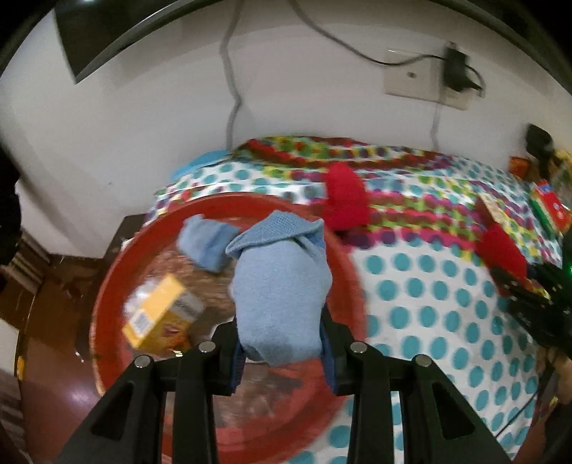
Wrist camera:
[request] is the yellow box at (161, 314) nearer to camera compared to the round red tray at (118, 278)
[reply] yes
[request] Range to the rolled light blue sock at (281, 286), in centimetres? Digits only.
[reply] 9.2
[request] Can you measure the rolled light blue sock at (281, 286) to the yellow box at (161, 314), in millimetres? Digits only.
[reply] 152
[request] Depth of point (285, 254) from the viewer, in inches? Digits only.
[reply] 3.8
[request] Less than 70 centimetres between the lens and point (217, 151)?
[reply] yes
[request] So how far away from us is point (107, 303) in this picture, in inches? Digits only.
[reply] 8.9
